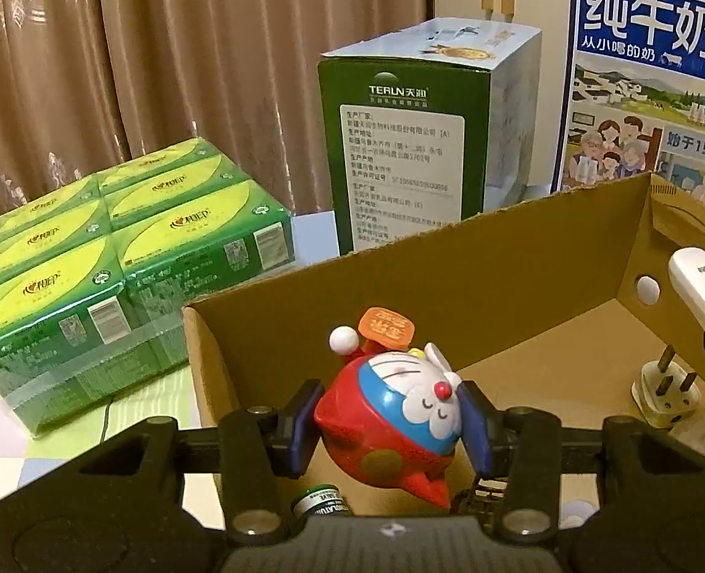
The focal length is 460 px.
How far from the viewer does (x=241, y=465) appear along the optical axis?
0.262 feet

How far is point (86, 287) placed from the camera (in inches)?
11.26

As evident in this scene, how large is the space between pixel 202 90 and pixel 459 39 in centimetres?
100.7

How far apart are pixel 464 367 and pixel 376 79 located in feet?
0.704

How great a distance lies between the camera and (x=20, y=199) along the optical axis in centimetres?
119.4

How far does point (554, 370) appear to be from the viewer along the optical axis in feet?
1.046

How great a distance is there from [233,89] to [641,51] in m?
1.078

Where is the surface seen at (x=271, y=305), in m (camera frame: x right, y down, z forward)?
(-0.040, 0.009, 0.227)

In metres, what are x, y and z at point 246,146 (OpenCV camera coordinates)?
(-0.311, -0.401, 1.268)

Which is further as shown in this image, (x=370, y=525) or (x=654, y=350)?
(x=654, y=350)

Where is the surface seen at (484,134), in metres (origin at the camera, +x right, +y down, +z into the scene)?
(0.085, -0.099, 0.280)

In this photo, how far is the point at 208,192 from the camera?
1.233 ft

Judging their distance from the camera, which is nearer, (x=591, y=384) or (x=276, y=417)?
(x=276, y=417)

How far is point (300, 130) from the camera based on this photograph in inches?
49.31

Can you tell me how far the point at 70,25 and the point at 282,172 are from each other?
2.608 feet

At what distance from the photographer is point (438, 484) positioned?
5.15 inches

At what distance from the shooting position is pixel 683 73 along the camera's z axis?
0.347 meters

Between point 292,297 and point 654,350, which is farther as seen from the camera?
point 654,350

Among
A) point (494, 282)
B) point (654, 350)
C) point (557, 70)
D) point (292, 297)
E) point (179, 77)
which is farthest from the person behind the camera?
point (179, 77)

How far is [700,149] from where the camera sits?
1.252ft

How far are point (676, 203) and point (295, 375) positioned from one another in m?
0.292

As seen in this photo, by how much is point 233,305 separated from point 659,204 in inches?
11.97

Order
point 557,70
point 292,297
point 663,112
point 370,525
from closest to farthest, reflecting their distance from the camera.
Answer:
1. point 370,525
2. point 292,297
3. point 663,112
4. point 557,70
